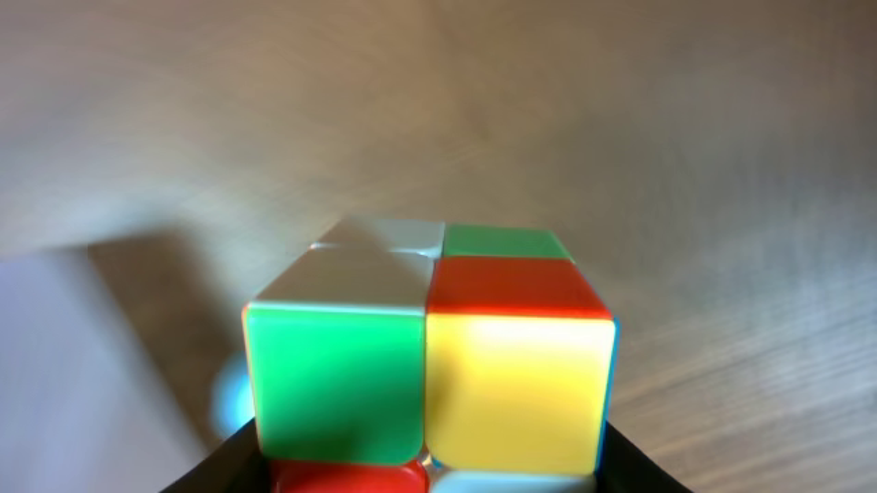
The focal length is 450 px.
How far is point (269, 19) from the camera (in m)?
0.196
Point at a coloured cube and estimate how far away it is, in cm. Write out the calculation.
Location: (522, 333)
Opposite edges: (426, 362), (610, 368)
Size in the image = √((610 - 426)² + (368 - 362)²) = 184 px
Real size ≈ 2.5 cm
Distance from the camera = focal length · real size / size in the image = 450 · 2.5 / 184 = 6.1 cm
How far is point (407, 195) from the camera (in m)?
0.200
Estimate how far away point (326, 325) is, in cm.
6.0
